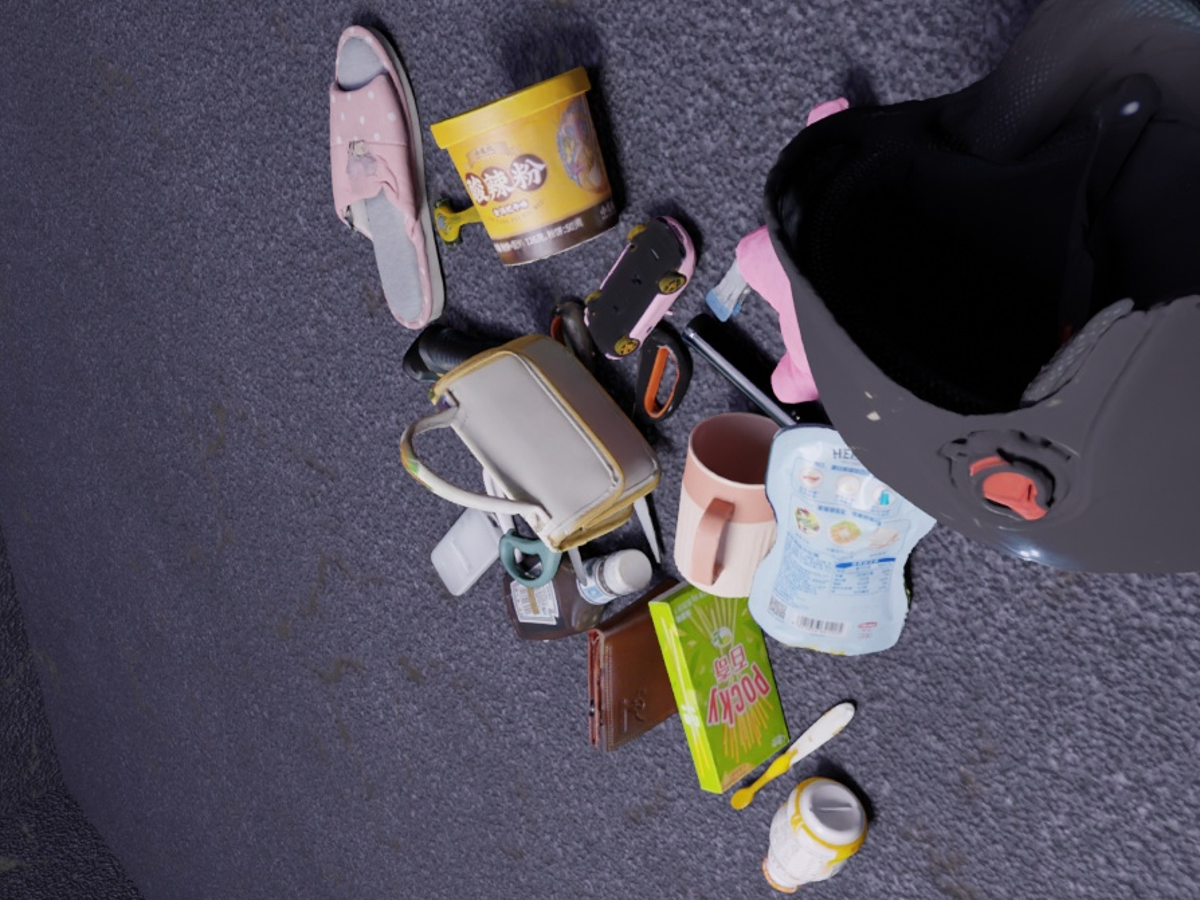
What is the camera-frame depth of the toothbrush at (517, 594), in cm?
117.6
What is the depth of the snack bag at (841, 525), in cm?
80.1
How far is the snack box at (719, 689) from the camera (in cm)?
94.1
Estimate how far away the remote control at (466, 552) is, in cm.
123.3
